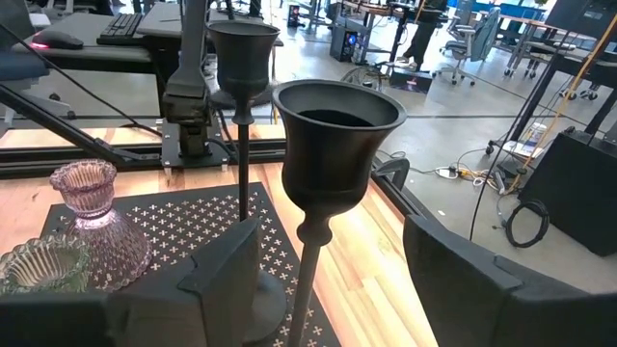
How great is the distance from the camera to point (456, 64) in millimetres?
5249

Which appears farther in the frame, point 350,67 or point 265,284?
point 350,67

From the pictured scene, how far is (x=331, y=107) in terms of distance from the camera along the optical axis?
101 millimetres

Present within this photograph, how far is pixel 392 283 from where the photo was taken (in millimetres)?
463

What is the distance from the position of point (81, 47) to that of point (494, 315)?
1.223 meters

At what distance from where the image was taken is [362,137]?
8.0cm

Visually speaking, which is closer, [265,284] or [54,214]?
[265,284]

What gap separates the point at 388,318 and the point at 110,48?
109.2cm

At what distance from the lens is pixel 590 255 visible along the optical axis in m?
1.894

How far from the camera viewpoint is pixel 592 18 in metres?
2.017

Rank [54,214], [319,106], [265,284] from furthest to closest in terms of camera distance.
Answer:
[54,214]
[265,284]
[319,106]

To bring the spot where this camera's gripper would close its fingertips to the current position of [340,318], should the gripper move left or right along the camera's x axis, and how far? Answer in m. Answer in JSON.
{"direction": "right", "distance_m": 0.034}

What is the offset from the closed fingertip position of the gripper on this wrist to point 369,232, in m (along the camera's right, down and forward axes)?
(0.100, 0.082, 0.439)

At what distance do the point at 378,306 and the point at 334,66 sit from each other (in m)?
4.528

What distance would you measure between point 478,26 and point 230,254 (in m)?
5.791

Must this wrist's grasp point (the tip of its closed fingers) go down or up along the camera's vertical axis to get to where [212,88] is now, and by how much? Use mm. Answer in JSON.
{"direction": "up", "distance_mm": 178}

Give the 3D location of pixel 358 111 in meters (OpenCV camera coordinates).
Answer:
(0.016, -0.020, 0.099)

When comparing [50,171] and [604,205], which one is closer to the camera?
[50,171]

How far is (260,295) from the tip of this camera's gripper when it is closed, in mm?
173

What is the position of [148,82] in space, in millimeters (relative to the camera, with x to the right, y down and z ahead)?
(-1632, -963, 3230)

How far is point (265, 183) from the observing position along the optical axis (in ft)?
2.042

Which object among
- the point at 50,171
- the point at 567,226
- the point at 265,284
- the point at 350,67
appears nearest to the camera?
the point at 265,284

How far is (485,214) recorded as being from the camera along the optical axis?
6.946 feet

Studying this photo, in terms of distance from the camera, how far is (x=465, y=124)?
3.440 meters

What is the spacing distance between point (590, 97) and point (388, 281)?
6.199m

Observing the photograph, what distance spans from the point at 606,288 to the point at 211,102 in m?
2.256

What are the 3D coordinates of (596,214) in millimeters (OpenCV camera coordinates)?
(1745, 236, 1866)
